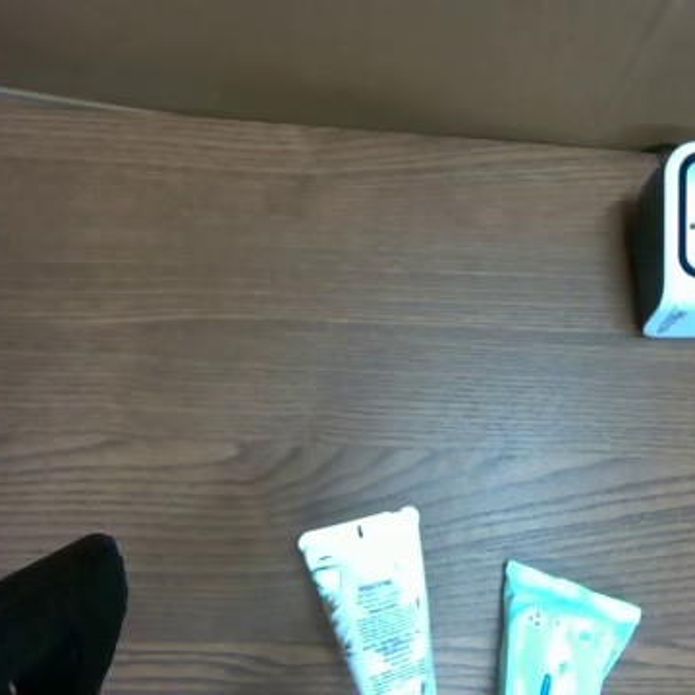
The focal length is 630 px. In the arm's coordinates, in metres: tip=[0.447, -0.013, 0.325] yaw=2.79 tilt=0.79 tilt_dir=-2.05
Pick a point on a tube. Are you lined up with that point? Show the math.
Tube: pixel (360, 553)
Where the gripper would land if lowered straight down: (375, 563)
Gap right in the picture ≈ -0.010 m
Gap up in the picture ≈ 0.006 m
Picture right, in the arm's axes = (cos(yaw), sin(yaw)) = (cos(2.79), sin(2.79)) = (-0.939, 0.344)
Picture up, in the arm's axes = (-sin(yaw), cos(yaw)) = (-0.344, -0.939)
Move = gap right × picture right + gap up × picture up = -0.010 × (-0.939, 0.344) + 0.006 × (-0.344, -0.939) = (0.007, -0.009) m
Target = tip + move = (0.447, -0.013) + (0.007, -0.009) = (0.454, -0.022) m
Length of the move = √(0.007² + (-0.009)²) = 0.011 m
Lined up (within 0.02 m)? 0.011 < 0.02, so yes
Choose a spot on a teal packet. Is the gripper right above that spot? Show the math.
Teal packet: pixel (570, 626)
Where the gripper would land if lowered straight down: (375, 563)
Gap right in the picture ≈ 0.122 m
Gap up in the picture ≈ -0.037 m
Picture right, in the arm's axes = (cos(yaw), sin(yaw)) = (cos(2.79), sin(2.79)) = (-0.939, 0.344)
Picture up, in the arm's axes = (-sin(yaw), cos(yaw)) = (-0.344, -0.939)
Move = gap right × picture right + gap up × picture up = 0.122 × (-0.939, 0.344) + (-0.037) × (-0.344, -0.939) = (-0.102, 0.077) m
Target = tip + move = (0.447, -0.013) + (-0.102, 0.077) = (0.345, 0.064) m
Length of the move = √((-0.102)² + 0.077²) = 0.128 m
Lined up (within 0.02 m)? 0.128 ≥ 0.02, so no
